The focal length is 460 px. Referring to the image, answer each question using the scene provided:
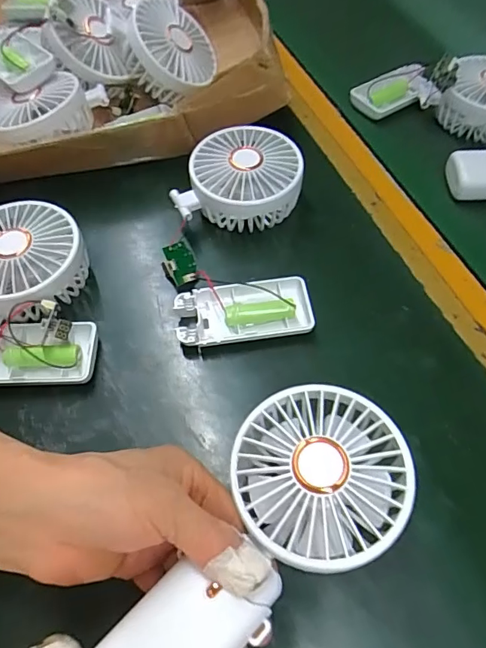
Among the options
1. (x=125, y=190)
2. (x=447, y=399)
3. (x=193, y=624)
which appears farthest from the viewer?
(x=125, y=190)

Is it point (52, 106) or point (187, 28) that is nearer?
point (52, 106)

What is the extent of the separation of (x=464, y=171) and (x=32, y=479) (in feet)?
1.251

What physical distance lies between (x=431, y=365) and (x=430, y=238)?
4.49 inches

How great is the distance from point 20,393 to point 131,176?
220 mm

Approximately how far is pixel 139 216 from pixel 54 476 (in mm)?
258

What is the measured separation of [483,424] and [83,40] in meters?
0.442

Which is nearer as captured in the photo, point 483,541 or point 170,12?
point 483,541

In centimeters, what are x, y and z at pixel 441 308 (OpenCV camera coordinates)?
(14.4, -1.1, 33.5)

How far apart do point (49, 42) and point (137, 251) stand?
205 mm

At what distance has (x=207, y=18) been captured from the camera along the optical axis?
528 mm

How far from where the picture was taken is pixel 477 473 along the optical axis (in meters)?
0.278

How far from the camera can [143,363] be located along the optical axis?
12.54 inches

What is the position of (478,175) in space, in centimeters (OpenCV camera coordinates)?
(19.2, -12.2, 37.9)

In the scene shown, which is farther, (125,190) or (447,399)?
(125,190)

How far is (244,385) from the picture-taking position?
1.024 ft

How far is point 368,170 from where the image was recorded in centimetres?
40.6

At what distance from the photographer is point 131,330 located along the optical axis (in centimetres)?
33.4

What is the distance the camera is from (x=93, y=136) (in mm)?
365

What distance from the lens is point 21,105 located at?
1.283ft

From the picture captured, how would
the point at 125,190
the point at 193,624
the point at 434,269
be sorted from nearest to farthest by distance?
the point at 193,624 < the point at 434,269 < the point at 125,190

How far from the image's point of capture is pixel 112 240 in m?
0.385

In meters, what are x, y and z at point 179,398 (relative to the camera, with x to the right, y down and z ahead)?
(-0.042, 0.049, 0.304)
